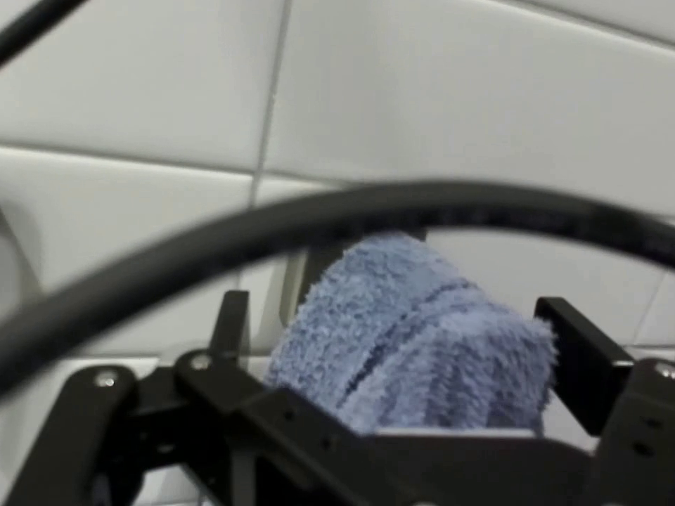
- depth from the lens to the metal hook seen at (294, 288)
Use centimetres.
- approximately 21.0cm
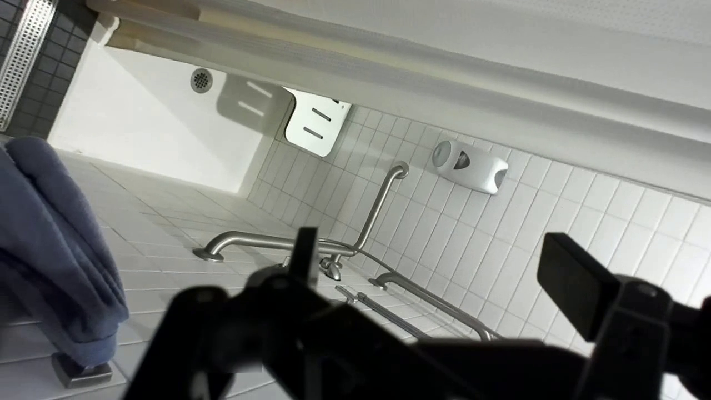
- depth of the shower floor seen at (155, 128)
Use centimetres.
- approximately 164.8cm
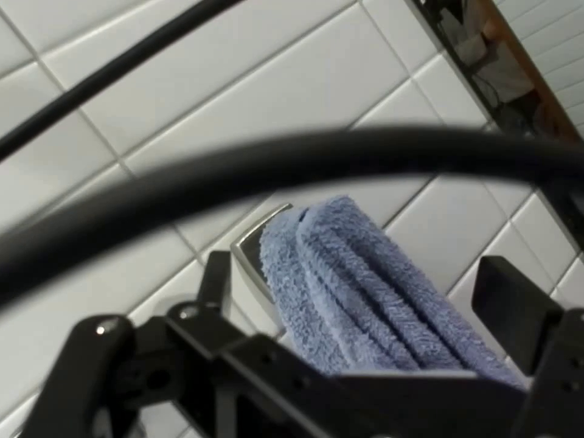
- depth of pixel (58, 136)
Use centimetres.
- approximately 26.0cm
